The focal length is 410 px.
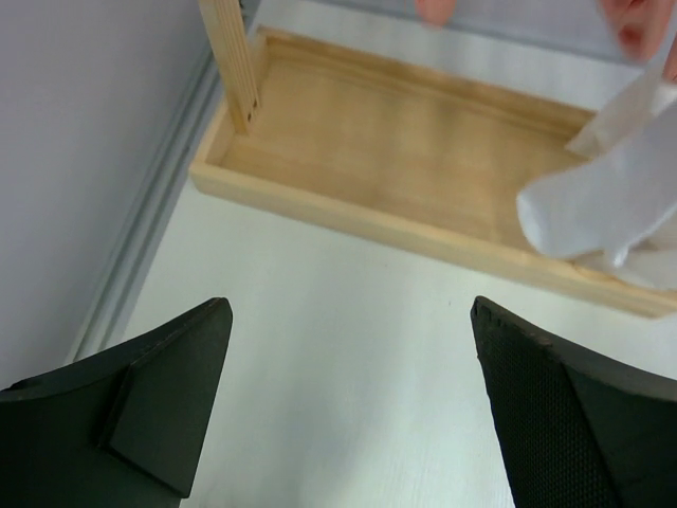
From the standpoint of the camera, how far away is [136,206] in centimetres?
53.9

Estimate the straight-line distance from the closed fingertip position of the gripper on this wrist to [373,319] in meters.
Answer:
0.328

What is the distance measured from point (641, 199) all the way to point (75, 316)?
58.2cm

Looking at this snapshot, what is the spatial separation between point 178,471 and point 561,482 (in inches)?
3.61

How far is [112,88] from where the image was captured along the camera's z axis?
461 mm

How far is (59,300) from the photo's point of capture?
45.2 cm

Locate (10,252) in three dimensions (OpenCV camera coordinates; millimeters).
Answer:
(-308, -2, 377)

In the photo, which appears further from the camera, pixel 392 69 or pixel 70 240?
pixel 392 69

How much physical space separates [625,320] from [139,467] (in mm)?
546

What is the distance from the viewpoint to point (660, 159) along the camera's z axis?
0.979 ft

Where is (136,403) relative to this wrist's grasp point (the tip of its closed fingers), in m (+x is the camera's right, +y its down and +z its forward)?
(-0.045, 0.012, -0.063)

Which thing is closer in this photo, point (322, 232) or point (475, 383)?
point (475, 383)

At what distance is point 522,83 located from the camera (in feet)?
1.978

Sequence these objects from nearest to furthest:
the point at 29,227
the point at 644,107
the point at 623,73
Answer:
the point at 29,227 → the point at 644,107 → the point at 623,73

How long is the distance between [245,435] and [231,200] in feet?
0.886

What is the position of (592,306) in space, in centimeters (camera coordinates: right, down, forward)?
(29.5, 6.1, 48.6)

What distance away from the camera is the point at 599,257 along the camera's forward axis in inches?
18.25

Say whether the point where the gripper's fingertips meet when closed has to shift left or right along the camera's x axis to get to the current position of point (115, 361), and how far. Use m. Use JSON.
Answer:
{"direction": "left", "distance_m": 0.050}

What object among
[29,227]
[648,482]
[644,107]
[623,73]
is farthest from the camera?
[623,73]

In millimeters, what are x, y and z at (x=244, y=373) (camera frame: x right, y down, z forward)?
(-107, 128, 444)

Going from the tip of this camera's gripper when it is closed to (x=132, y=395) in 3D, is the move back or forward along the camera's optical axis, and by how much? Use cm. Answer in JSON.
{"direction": "back", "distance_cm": 6.4}

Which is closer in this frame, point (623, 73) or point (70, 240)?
point (70, 240)

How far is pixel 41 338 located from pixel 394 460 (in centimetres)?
39.4

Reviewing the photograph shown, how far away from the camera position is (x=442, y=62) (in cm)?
61.0

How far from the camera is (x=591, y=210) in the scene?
361 millimetres

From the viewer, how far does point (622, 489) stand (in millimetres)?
69

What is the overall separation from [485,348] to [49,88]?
44.2cm
